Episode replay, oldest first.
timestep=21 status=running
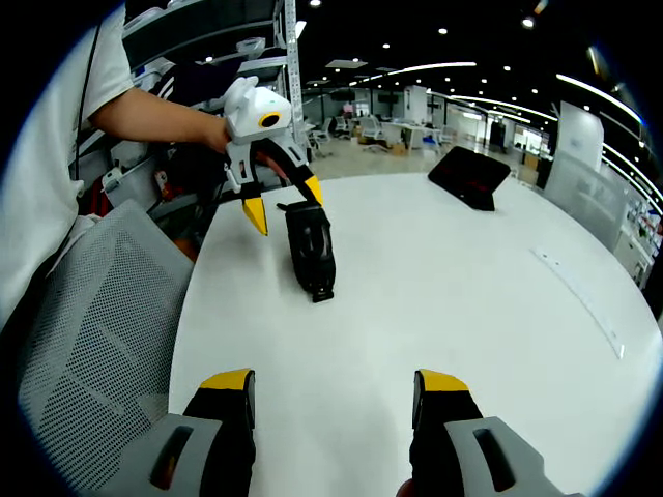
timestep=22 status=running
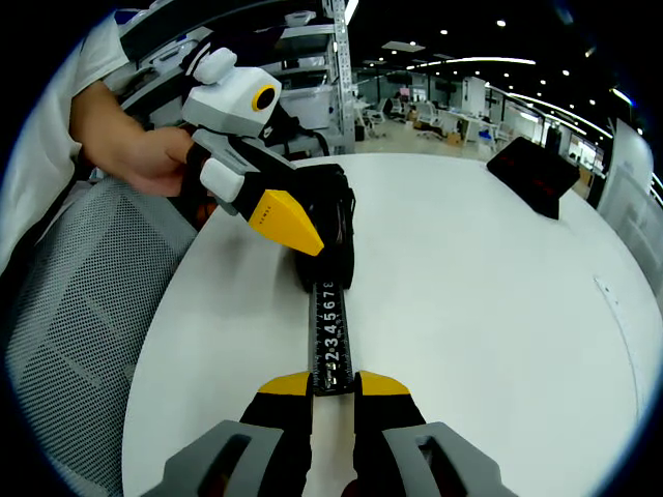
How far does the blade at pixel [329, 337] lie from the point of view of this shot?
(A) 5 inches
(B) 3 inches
A
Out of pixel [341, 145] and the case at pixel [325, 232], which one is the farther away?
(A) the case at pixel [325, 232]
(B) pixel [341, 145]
B
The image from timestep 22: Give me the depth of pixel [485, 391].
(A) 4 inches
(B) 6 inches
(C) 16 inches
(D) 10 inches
A
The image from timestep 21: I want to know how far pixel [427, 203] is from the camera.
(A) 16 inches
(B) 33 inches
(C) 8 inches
A
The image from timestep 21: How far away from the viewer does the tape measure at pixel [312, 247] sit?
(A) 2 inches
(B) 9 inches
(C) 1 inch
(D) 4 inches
B
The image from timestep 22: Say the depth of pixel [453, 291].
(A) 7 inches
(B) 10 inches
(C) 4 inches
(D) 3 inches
A
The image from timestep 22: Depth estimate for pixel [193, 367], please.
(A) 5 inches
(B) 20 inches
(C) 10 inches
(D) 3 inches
A
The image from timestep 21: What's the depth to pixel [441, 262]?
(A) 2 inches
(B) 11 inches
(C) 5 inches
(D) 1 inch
B
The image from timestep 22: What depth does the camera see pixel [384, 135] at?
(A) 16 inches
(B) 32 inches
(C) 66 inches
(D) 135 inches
D
